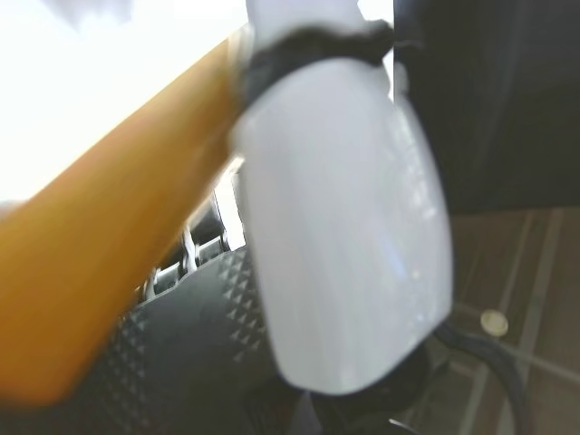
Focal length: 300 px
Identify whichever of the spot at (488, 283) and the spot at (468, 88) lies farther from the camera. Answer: spot at (488, 283)
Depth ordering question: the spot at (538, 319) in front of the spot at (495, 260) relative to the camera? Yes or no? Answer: Yes
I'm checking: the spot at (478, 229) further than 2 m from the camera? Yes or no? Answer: Yes
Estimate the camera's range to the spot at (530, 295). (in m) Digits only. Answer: 1.92
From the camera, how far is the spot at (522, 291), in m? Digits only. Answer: 1.97
